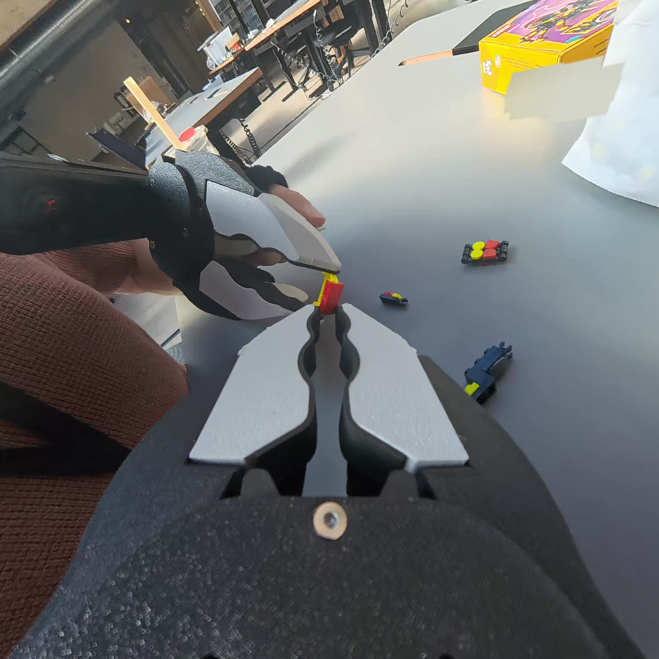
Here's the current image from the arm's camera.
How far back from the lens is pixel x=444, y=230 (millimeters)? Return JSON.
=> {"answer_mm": 243}
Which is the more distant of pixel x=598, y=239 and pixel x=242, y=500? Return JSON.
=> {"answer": "pixel x=598, y=239"}
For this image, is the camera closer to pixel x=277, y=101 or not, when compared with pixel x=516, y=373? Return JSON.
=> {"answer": false}
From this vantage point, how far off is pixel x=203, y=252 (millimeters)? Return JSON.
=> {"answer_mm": 183}
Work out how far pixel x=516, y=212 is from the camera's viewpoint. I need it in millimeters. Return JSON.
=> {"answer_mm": 217}
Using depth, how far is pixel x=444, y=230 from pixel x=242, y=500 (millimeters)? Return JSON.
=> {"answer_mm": 255}
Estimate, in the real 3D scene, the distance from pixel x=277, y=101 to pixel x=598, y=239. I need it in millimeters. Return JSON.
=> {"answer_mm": 5591}
